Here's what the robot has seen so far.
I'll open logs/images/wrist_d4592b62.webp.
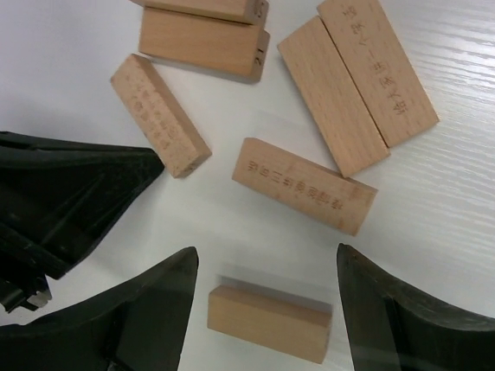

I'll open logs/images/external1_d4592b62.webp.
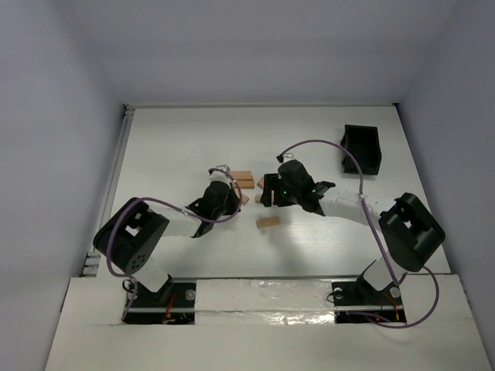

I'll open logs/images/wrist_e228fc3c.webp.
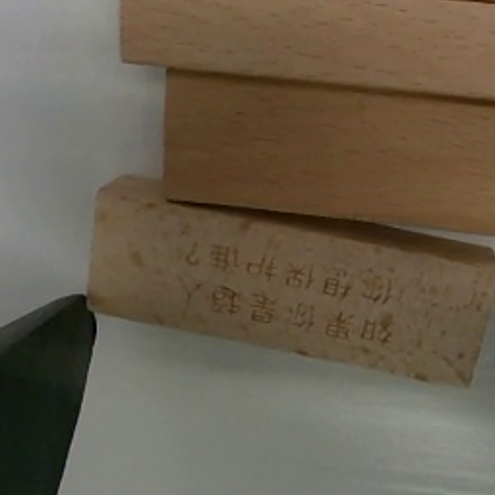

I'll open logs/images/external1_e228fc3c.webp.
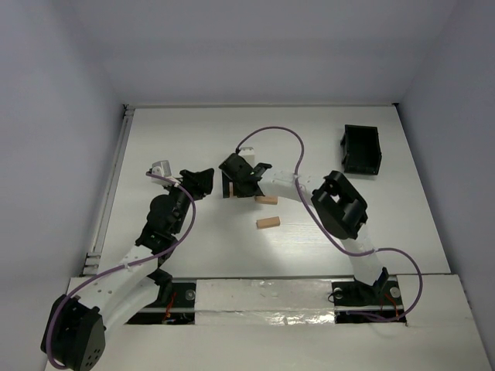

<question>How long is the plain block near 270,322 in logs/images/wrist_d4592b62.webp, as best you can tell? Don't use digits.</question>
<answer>Three inches</answer>
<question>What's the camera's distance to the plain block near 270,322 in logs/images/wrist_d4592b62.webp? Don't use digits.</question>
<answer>Eight inches</answer>
